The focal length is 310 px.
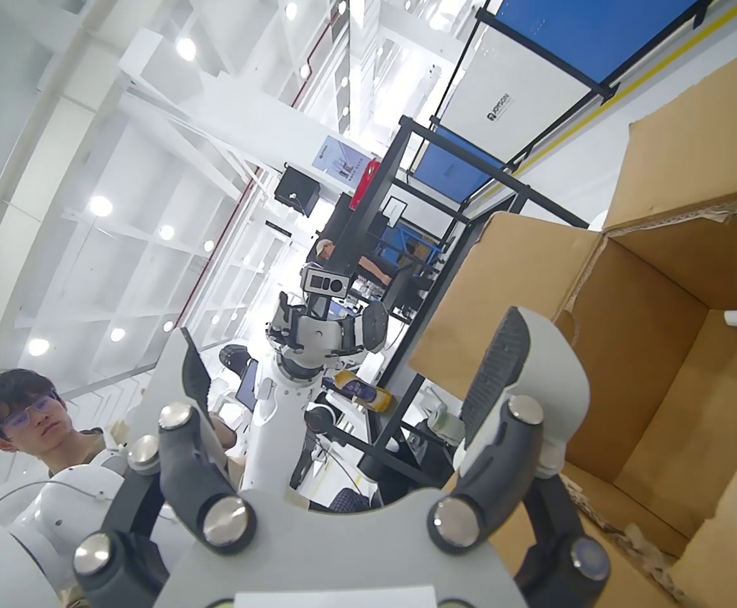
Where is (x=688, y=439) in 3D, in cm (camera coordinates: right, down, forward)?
(30.3, 12.9, 28.2)

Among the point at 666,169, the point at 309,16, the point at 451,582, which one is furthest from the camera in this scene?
the point at 309,16

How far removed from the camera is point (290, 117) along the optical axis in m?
3.598

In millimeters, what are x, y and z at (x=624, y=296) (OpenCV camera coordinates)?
(264, -5, 318)

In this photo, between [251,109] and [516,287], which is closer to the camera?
[516,287]

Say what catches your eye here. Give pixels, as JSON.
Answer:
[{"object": "white beamed ceiling", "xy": [51, 54]}]

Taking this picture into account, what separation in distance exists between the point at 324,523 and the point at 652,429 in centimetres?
41.2

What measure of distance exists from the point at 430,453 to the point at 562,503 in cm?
128.5

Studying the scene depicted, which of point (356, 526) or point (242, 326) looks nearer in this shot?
point (356, 526)

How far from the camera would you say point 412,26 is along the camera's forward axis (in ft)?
14.531

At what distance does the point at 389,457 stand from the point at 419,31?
580.9cm

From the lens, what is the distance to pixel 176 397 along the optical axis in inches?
3.35

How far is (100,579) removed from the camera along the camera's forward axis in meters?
0.053

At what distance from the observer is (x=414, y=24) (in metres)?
4.417

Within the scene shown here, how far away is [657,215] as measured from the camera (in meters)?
0.251

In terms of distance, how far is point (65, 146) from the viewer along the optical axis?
2986mm

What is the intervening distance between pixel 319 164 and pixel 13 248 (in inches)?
137.64

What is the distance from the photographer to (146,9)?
9.448 feet
